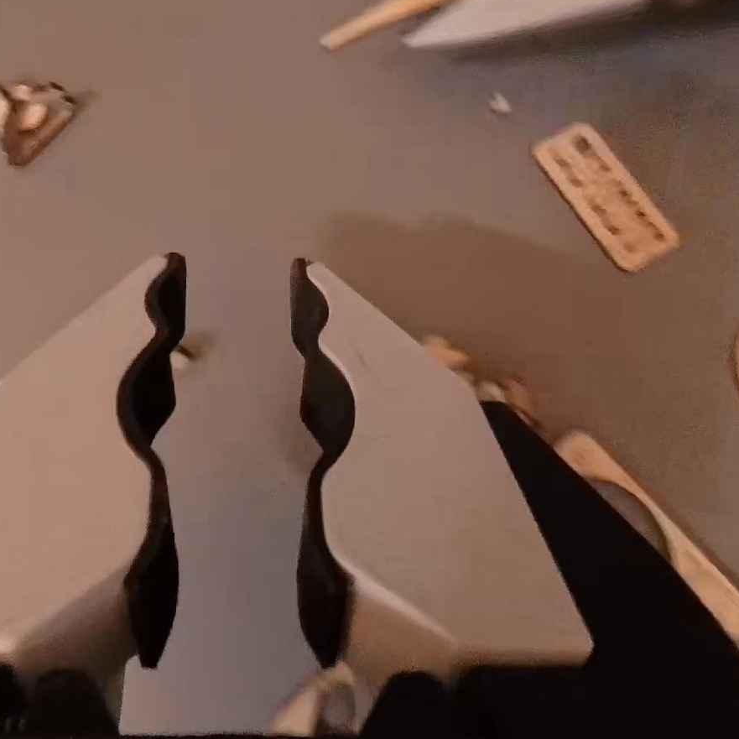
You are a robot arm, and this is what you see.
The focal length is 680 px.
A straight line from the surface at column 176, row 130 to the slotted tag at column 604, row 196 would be 15.3 centimeters long.
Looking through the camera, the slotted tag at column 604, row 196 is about 25.2 centimeters away.
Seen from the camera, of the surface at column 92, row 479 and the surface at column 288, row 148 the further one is the surface at column 288, row 148.
